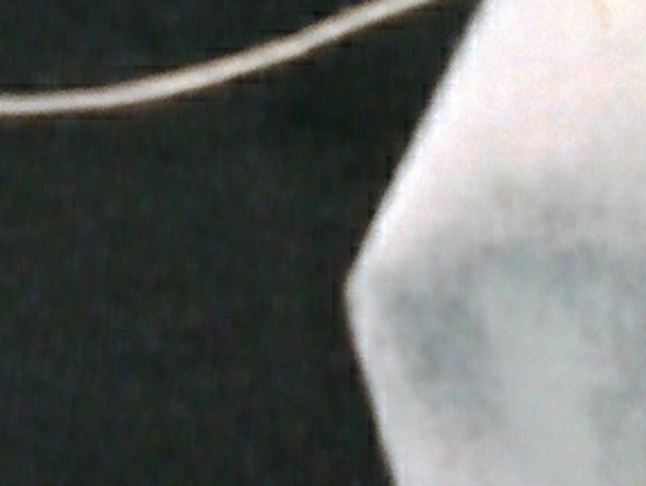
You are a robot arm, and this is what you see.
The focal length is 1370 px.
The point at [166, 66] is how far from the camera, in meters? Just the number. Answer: 0.079
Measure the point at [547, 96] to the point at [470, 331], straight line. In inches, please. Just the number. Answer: 0.5
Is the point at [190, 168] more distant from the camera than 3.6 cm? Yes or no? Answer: Yes.
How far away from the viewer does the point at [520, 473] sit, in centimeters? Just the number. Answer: 7.2
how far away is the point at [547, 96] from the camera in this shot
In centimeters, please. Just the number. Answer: 7.3
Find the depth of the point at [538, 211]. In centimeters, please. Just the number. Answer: 7.3
